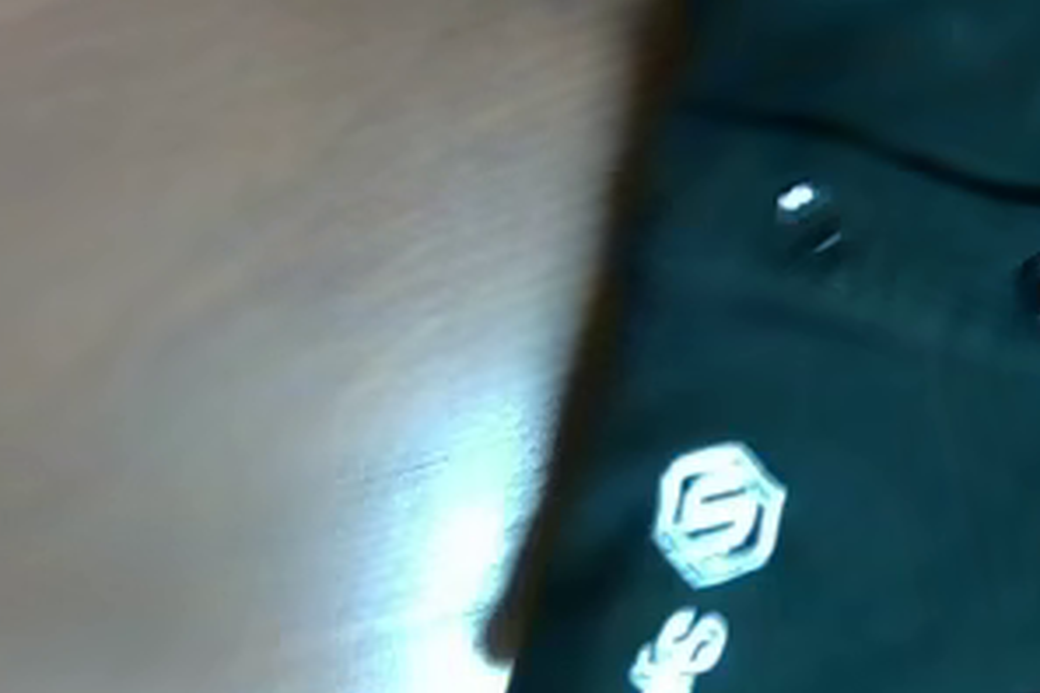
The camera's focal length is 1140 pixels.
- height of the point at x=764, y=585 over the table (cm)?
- Measured up from the table, the point at x=764, y=585 is at 4.4cm.
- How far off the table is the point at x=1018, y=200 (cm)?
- Measured up from the table, the point at x=1018, y=200 is at 3.6cm.
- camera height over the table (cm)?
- The camera is 23.0cm above the table.
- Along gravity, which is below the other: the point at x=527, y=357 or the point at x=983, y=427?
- The one that's lower is the point at x=527, y=357.
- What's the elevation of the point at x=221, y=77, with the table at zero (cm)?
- The point at x=221, y=77 is 0.0cm above the table.
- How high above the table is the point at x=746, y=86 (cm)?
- Relative to the table, the height of the point at x=746, y=86 is 2.8cm.
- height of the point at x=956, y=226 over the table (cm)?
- Measured up from the table, the point at x=956, y=226 is at 3.8cm.
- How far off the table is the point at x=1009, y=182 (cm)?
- Relative to the table, the height of the point at x=1009, y=182 is 3.4cm.
